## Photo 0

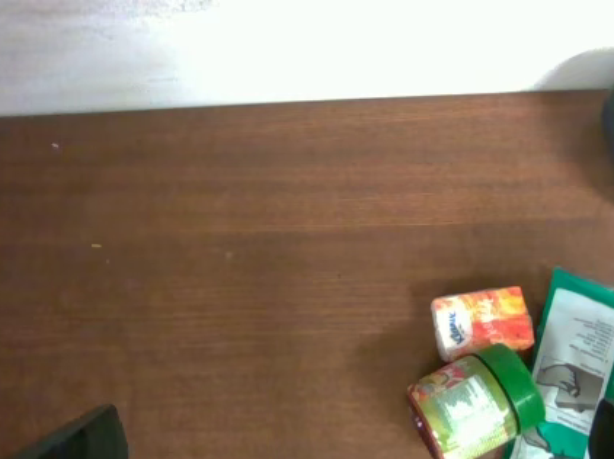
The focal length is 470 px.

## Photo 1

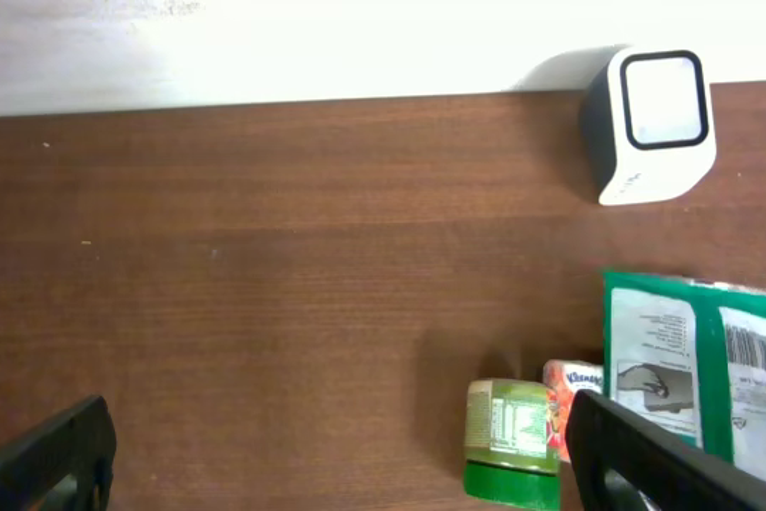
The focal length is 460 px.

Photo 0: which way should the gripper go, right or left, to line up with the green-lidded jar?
right

